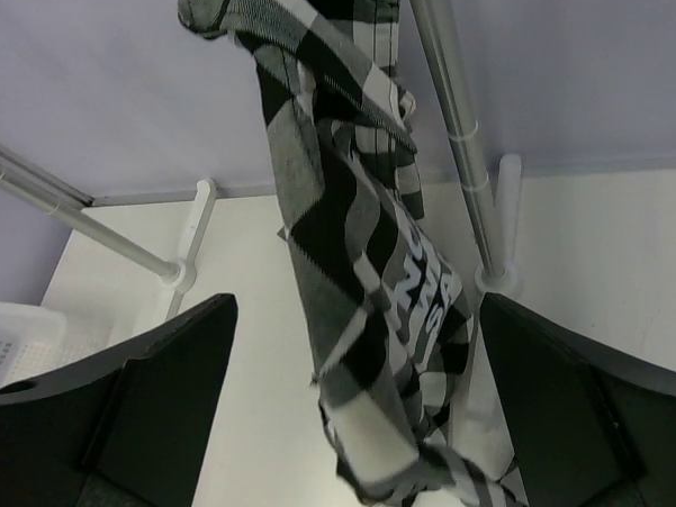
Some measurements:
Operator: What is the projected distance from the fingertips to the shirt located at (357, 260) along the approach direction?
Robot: About 0.032 meters.
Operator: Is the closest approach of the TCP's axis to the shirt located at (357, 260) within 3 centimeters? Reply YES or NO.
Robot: YES.
